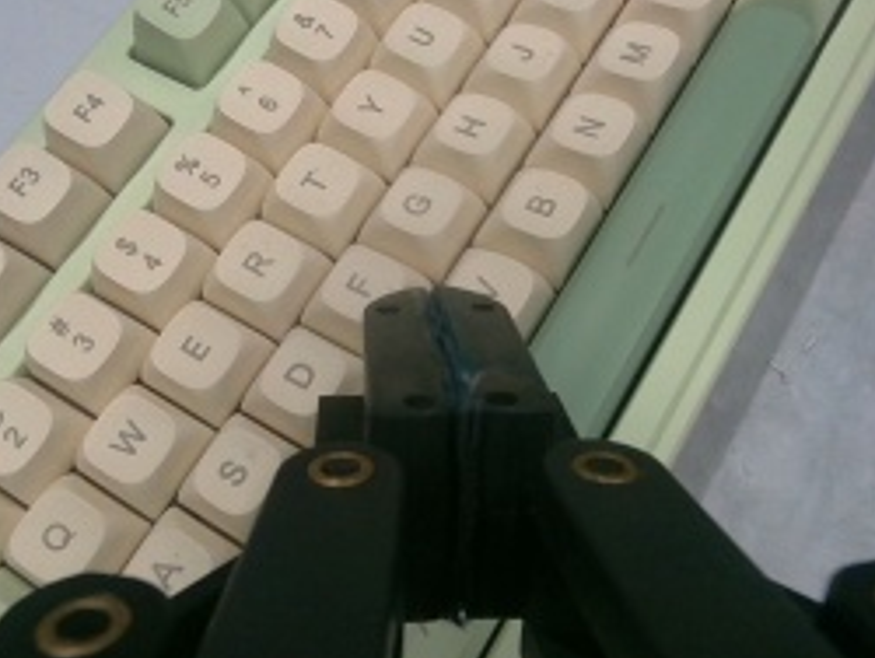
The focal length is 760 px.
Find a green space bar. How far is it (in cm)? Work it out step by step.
Pixel: (596, 337)
Endpoints: (631, 178), (719, 228)
Size in pixels = sqrt((719 - 631)^2 + (228 - 178)^2) = 101 px
True size: about 1.8 cm
Depth = focal length * true size / size in pixels = 760 * 1.8 / 101 = 13.5 cm
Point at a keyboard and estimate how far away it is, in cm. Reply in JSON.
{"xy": [544, 145], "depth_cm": 13.8}
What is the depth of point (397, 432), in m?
0.085
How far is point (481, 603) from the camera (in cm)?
8.9
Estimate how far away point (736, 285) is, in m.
0.131
